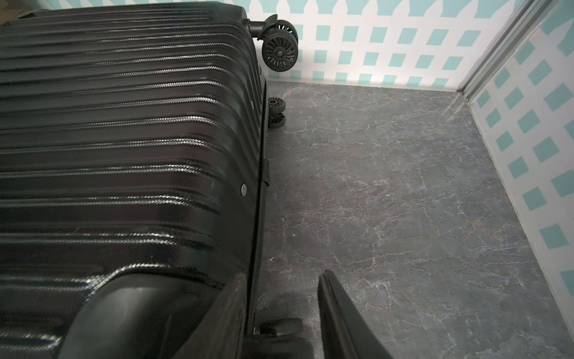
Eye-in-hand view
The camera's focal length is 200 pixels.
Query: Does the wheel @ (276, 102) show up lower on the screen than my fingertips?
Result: No.
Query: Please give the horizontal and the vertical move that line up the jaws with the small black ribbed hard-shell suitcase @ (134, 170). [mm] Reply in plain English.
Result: Needs 86 millimetres left and 39 millimetres up to point at the small black ribbed hard-shell suitcase.
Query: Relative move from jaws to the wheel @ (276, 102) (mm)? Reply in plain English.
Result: Shift 19 millimetres left, 21 millimetres up and 411 millimetres forward.
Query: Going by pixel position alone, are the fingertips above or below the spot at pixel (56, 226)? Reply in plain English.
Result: In the frame, the fingertips are below the spot at pixel (56, 226).
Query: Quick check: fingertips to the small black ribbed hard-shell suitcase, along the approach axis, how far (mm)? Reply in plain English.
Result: Looks like 41 millimetres.
